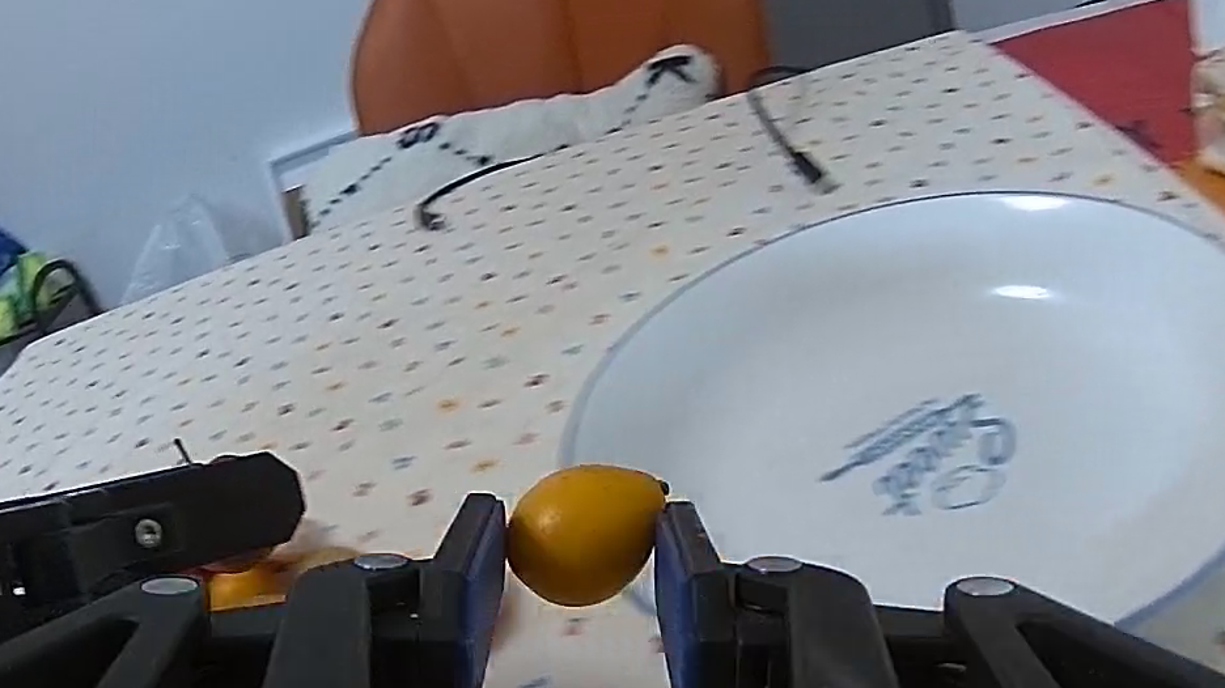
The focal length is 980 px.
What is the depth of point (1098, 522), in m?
0.226
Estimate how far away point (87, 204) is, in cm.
187.4
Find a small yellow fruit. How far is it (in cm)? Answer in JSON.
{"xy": [586, 533], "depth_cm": 13.3}
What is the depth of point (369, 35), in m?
1.062
